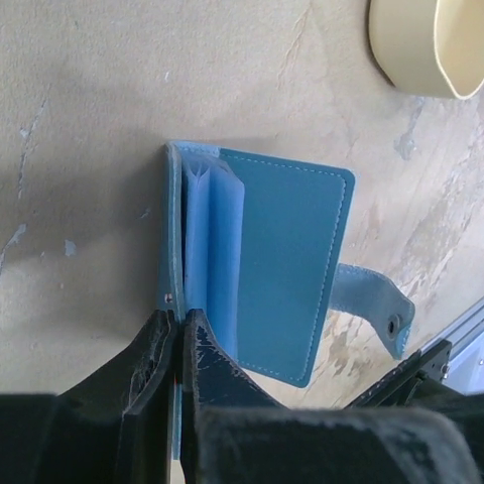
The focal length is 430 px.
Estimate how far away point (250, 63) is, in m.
0.21
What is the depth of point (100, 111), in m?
0.17
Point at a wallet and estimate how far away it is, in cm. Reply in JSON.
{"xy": [255, 214], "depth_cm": 18.1}
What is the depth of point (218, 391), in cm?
7.8
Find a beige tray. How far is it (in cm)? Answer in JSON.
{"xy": [431, 63], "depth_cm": 23.7}
